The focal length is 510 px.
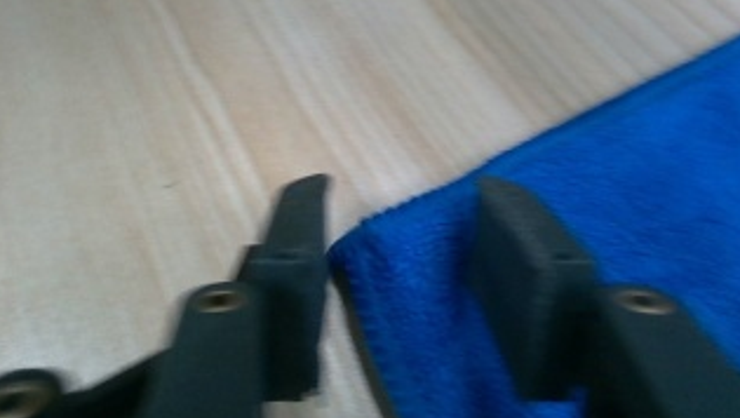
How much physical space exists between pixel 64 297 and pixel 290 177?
55 millimetres

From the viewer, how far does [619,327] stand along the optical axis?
62 millimetres

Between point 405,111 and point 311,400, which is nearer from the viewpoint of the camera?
point 311,400

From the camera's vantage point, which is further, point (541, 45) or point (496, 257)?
point (541, 45)

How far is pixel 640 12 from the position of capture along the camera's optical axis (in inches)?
5.87

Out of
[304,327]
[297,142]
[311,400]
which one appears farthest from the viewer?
[297,142]

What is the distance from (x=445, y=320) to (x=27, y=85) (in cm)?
12.4

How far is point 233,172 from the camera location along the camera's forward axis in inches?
4.84

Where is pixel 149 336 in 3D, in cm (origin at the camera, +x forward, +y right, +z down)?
(10.6, -4.6, 2.7)

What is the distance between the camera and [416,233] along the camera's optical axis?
9.5cm

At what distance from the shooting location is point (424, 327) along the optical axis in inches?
3.51

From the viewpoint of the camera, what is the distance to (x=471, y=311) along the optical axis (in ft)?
0.301

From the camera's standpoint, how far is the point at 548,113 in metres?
0.133

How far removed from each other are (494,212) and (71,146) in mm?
104

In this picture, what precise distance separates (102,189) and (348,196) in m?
0.059

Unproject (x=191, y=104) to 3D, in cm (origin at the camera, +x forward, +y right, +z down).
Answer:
(13.1, -4.7, -2.7)

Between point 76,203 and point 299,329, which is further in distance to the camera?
point 76,203

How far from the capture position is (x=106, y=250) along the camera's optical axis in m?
0.114

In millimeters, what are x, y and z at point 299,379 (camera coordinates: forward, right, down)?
(73, -10, 24)

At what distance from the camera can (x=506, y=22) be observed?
5.76 inches

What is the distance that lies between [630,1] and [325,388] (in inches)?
5.50

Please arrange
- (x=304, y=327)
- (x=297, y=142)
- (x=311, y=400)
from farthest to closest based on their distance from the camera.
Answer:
1. (x=297, y=142)
2. (x=311, y=400)
3. (x=304, y=327)
